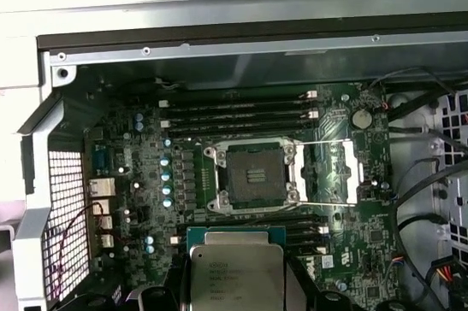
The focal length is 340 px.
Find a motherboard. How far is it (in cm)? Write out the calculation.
Pixel: (293, 156)
Endpoints: (101, 207), (392, 194)
Size in the image = sqrt((392 - 101)^2 + (207 - 194)^2) = 291 px
True size ≈ 28.7 cm
Distance from the camera = focal length * true size / size in the image = 340 * 28.7 / 291 = 33.5 cm
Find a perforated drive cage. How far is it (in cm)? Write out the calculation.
Pixel: (65, 248)
Endpoints: (58, 151), (68, 294)
Size in the image = sqrt((68 - 58)^2 + (294 - 151)^2) = 143 px
True size ≈ 10.9 cm
Distance from the camera = focal length * true size / size in the image = 340 * 10.9 / 143 = 25.9 cm
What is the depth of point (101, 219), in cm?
32.5
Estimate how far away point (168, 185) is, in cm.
34.3
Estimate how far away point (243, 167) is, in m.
0.345
